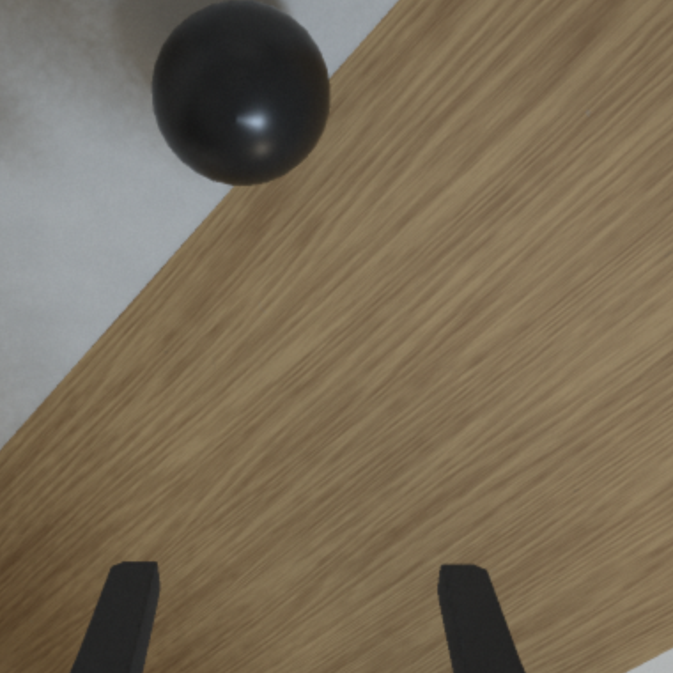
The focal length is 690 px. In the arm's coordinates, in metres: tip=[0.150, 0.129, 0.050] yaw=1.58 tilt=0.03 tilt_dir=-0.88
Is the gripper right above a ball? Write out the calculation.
Ball: pixel (241, 92)
Going straight down, the gripper lands at: (310, 274)
Gap right in the image ≈ -0.013 m
Gap up in the image ≈ 0.060 m
Image right, in the arm's axes = (cos(yaw), sin(yaw)) = (cos(1.58), sin(1.58)) = (-0.009, 1.000)
Image up, in the arm's axes = (-sin(yaw), cos(yaw)) = (-1.000, -0.009)
Move = gap right × image right + gap up × image up = -0.013 × (-0.009, 1.000) + 0.060 × (-1.000, -0.009) = (-0.060, -0.014) m
Goal = tip + move = (0.150, 0.129) + (-0.060, -0.014) = (0.090, 0.115) m
Distance to move = √((-0.060)² + (-0.014)²) = 0.062 m
Lined up (within 0.02 m)? 0.062 ≥ 0.02, so no
